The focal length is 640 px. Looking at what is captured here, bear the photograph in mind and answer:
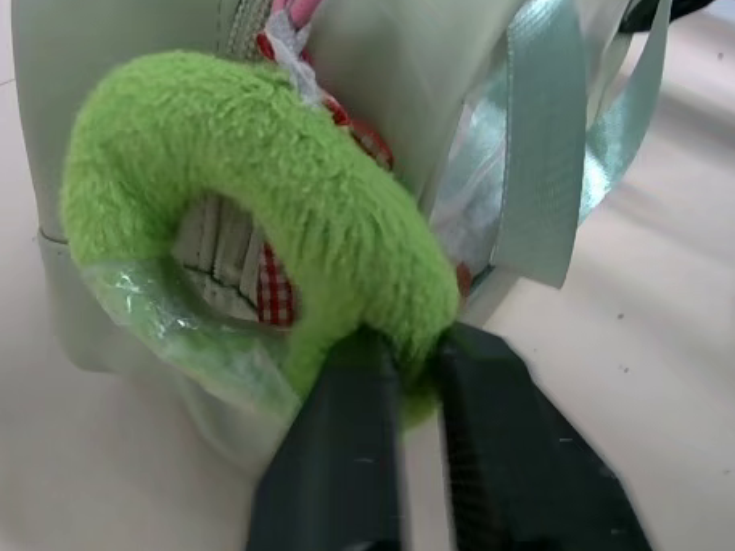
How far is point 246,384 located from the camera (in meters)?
0.10

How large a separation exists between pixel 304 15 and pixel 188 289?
0.160 feet

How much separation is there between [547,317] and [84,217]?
205mm

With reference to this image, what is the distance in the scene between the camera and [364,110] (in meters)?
0.11

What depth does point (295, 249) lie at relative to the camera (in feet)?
0.29

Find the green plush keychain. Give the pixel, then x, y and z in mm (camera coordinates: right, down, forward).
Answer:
[261, 220], at (-15, -8, 92)

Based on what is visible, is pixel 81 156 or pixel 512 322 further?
pixel 512 322

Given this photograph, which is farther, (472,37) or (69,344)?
(69,344)

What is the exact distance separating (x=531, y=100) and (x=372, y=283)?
6.5 cm

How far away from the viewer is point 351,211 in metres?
0.09

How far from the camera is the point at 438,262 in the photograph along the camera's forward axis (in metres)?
0.09

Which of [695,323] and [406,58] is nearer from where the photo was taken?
[406,58]

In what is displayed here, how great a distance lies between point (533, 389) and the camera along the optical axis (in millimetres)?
74

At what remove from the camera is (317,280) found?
9.0cm

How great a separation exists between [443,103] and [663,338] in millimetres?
208

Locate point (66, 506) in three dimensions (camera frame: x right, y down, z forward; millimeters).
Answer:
(-85, 65, 172)

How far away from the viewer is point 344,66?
0.10m

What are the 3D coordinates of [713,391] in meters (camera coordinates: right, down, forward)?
(0.139, 0.046, 0.252)
